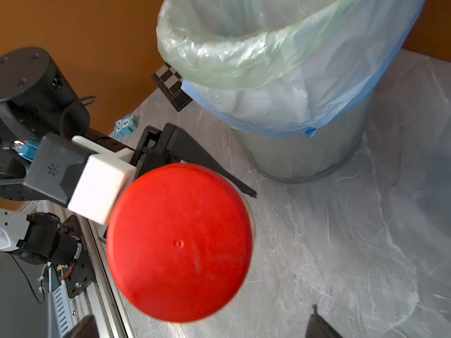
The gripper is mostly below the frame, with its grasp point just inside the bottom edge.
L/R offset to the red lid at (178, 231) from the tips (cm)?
left: 1.0 centimetres
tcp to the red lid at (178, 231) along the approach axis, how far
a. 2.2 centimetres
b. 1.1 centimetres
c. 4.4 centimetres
a
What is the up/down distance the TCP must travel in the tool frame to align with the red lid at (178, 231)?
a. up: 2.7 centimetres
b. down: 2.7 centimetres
a
